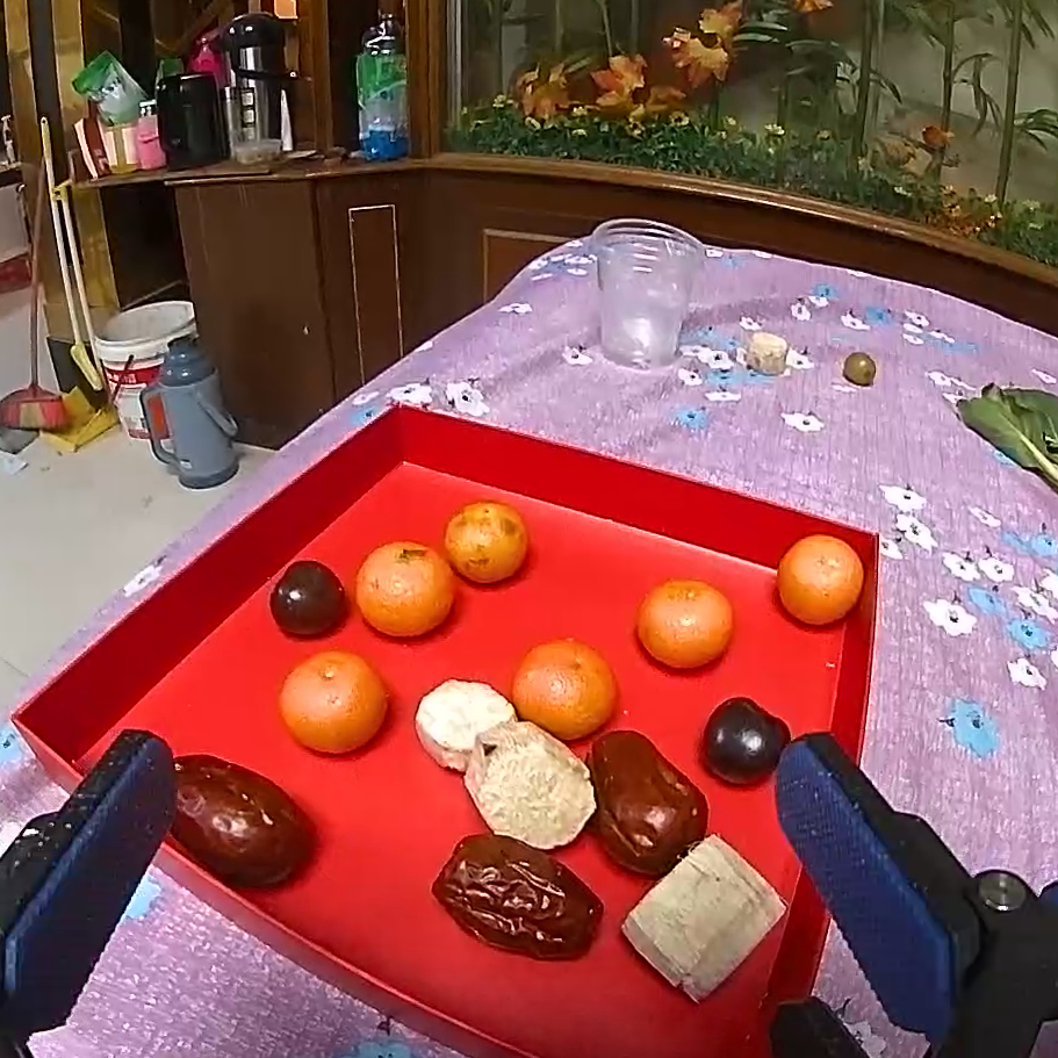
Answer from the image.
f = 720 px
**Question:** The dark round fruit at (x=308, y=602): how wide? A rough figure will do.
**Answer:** The physical width of the dark round fruit at (x=308, y=602) comes out to 3 cm.

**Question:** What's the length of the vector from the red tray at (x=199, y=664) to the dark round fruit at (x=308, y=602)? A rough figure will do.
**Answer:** A string stretched from the red tray at (x=199, y=664) to the dark round fruit at (x=308, y=602) would measure 5 cm.

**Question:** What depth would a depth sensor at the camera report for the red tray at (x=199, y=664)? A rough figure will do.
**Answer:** Measured from the camera, the red tray at (x=199, y=664) is 25 cm away.

